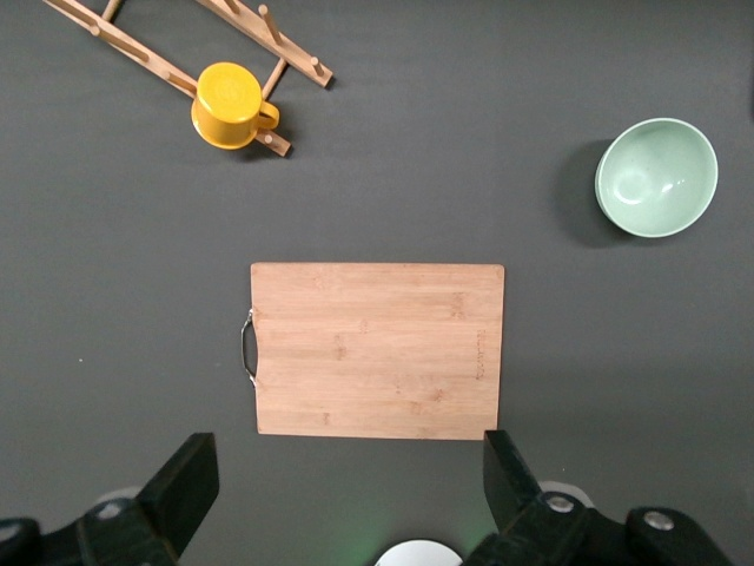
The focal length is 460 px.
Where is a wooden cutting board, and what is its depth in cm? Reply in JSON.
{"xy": [378, 350], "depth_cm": 61.2}
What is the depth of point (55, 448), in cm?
66.7
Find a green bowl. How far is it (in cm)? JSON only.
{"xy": [655, 182], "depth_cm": 56.4}
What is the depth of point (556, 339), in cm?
60.9
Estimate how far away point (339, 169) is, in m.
0.591
